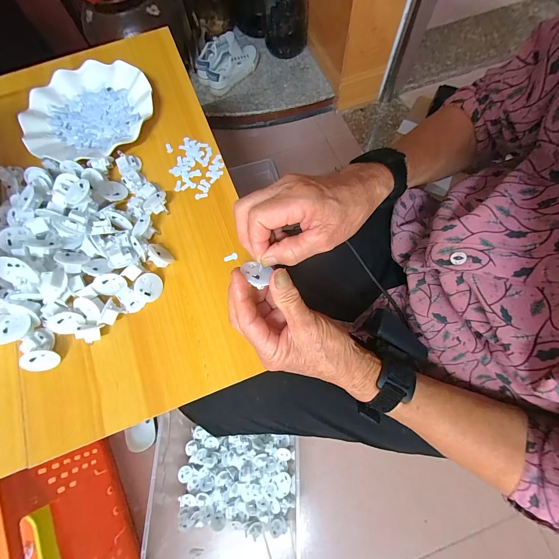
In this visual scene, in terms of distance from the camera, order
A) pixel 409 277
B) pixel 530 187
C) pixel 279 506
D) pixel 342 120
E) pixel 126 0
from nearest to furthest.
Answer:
pixel 530 187 < pixel 409 277 < pixel 279 506 < pixel 126 0 < pixel 342 120

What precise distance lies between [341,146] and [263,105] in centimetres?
32.1

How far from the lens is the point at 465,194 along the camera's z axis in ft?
1.000

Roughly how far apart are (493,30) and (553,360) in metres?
1.487

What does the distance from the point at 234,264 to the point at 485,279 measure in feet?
0.832

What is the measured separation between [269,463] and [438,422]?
0.514 m

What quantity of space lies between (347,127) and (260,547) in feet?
4.195

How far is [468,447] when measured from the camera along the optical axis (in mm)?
254

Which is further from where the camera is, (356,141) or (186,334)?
(356,141)

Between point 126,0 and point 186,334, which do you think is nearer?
point 186,334

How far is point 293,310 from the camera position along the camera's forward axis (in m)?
0.246

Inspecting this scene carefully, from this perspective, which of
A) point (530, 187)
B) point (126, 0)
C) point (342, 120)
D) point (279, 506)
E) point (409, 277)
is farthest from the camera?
point (342, 120)

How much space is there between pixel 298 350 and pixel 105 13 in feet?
3.780

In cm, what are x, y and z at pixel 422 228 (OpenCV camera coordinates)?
(17.5, -6.2, 34.2)

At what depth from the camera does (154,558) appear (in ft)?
1.789

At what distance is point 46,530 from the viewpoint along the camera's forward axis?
1.622ft

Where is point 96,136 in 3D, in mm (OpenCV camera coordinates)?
(-268, -210, 410)

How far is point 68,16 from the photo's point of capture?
863 mm

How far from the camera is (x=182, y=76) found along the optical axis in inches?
17.60

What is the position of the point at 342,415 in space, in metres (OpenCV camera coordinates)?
(0.074, 0.160, 0.329)

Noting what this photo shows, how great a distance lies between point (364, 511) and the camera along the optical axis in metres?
0.680

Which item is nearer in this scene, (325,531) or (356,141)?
(325,531)

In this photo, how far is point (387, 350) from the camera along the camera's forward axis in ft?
0.938
